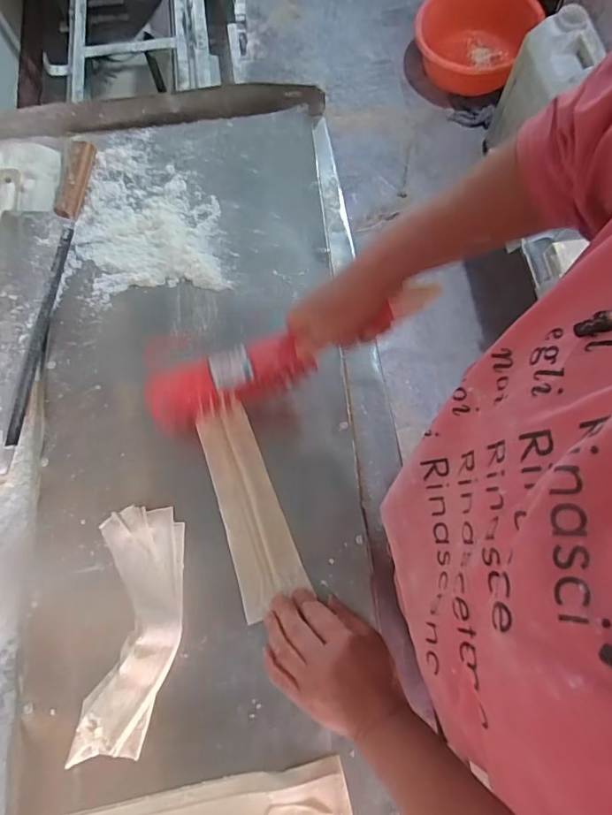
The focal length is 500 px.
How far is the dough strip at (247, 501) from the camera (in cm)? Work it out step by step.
Edge pixels: (209, 413), (263, 619)
True span ≈ 22.6 cm
Span in the image = √((263 - 209)² + (619 - 413)²) = 213 px
Distance from the camera = focal length × true span / span in the image = 500 × 22.6 / 213 = 53.1 cm
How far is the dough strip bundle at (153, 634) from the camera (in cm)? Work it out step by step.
Edge pixels: (151, 509), (115, 758)
True span ≈ 24.2 cm
Span in the image = √((151 - 115)² + (758 - 509)²) = 252 px
Distance from the camera = focal length × true span / span in the image = 500 × 24.2 / 252 = 48.0 cm
